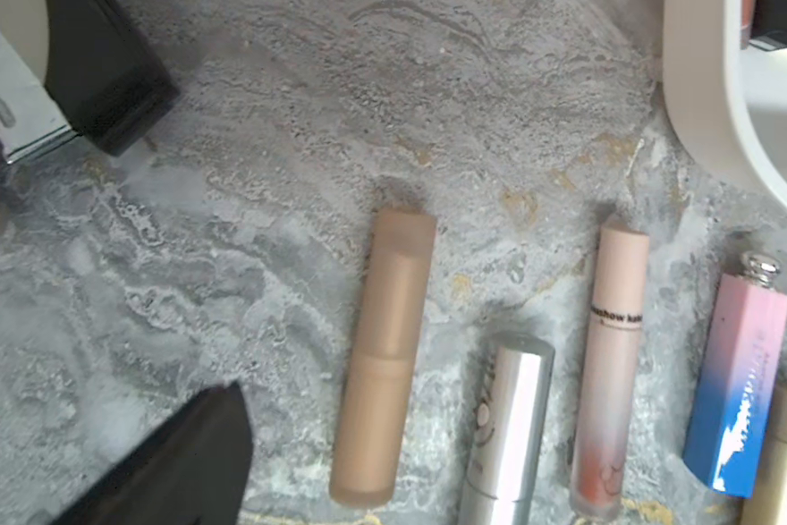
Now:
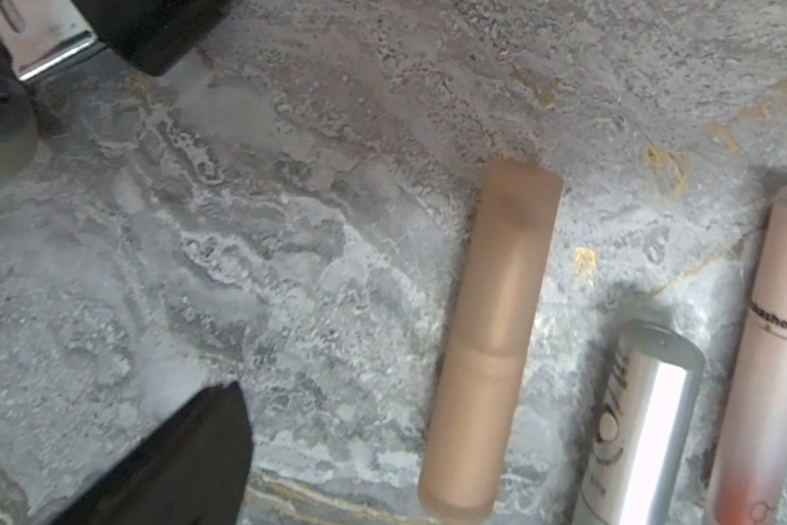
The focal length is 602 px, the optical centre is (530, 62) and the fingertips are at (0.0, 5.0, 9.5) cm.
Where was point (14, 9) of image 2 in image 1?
[6, 109]
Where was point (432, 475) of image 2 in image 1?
[340, 471]
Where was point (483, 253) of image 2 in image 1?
[378, 280]
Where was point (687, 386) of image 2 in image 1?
[542, 369]
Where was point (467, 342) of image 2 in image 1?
[366, 352]
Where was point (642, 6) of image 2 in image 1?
[493, 85]
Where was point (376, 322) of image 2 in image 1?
[291, 351]
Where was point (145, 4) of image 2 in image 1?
[111, 100]
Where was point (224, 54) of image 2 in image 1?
[166, 139]
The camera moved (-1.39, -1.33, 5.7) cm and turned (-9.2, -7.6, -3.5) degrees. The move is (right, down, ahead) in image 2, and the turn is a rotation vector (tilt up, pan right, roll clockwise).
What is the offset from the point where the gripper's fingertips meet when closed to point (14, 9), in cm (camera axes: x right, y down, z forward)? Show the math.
Match in image 1: (6, 109)
Lens distortion: small
Corrected for the turn = (6, 109) rotated by (9.2, 7.6, 3.5) degrees = (132, -15)
Parallax in x = 132 - 14 = 118 px
Pixels from centre = 132 - 530 = -398 px
Depth = (focal length · move right - pixels from centre · move ahead) / parallax = (602 · (-1.39) - (-398) · 5.7) / 118 = (-836.78 - (-2268.6)) / 118 = 1431.82 / 118 = 12.1 cm
Right of the camera = (x - centre x) · depth / focal length = (14 - 530) · 12.1 / 602 = -10.4 cm
Down from the camera = (y - centre y) · depth / focal length = (9 - 62) · 12.1 / 602 = -1.1 cm
Offset = (right, down, depth) - fingertips = (-10.4, -1.1, 12.1) - (0.0, 5.0, 9.5) = (-10.4, -6.1, 2.6) cm
Between the fingers? no
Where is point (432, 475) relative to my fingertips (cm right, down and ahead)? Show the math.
Match in image 1: (340, 471)
Lens distortion: small
Corrected for the turn = (340, 471) rotated by (9.2, 7.6, 3.5) degrees = (418, 324)
Parallax in y = 324 - 475 = -151 px
Pixels from centre = 324 - 62 = 262 px
Depth = (focal length · move down - pixels from centre · move ahead) / parallax = (602 · (-1.33) - 262 · 5.7) / (-151) = (-800.66 - 1493.4) / (-151) = -2294.06 / (-151) = 15.2 cm
Right of the camera ≈ -2.5 cm
Down from the camera ≈ 9.8 cm
Offset = (right, down, depth) - fingertips = (-2.5, 9.8, 15.2) - (0.0, 5.0, 9.5) = (-2.5, 4.8, 5.7) cm
Between the fingers? no
